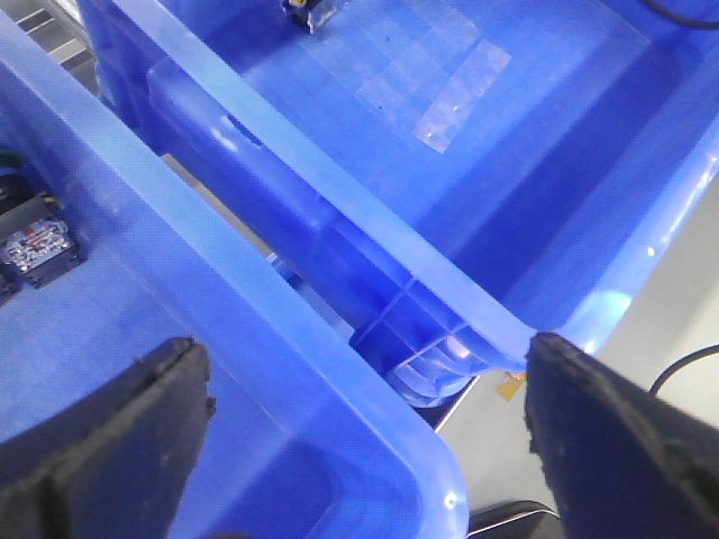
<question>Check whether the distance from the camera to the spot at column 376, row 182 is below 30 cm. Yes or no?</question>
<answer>No</answer>
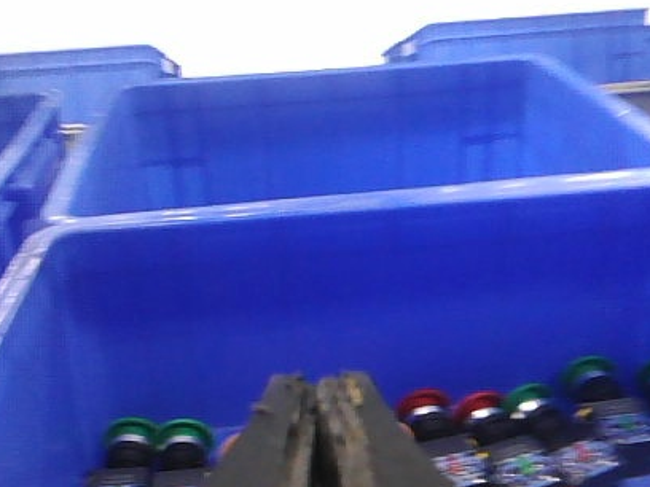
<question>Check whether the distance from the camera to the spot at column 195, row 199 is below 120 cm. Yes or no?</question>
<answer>Yes</answer>
